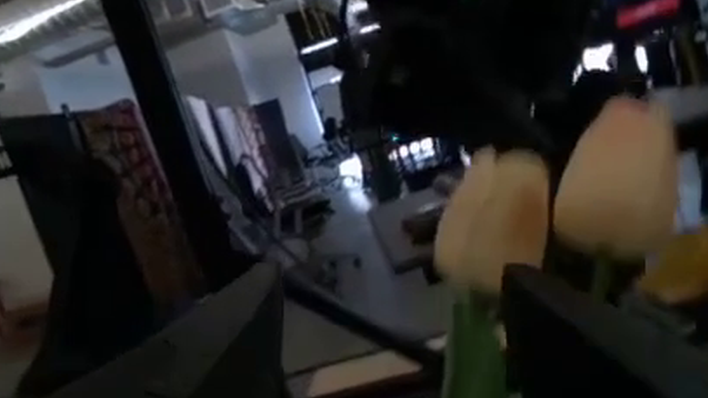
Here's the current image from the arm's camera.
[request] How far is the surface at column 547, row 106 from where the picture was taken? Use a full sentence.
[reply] The surface at column 547, row 106 lies at roughly 35.0 cm from the camera.
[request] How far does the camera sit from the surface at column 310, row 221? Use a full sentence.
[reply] From where the picture was taken, the surface at column 310, row 221 is about 420.7 cm away.
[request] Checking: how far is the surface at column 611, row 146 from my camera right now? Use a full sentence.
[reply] The camera sees the surface at column 611, row 146 at a depth of 16.1 cm.
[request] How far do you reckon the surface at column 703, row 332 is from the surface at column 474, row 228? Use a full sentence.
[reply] The vector from the surface at column 703, row 332 to the surface at column 474, row 228 has a length of 52.5 cm.
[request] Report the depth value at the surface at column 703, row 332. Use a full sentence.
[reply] In camera coordinates, the surface at column 703, row 332 has a depth of 56.8 cm.
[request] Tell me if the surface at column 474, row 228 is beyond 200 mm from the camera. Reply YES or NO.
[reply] NO
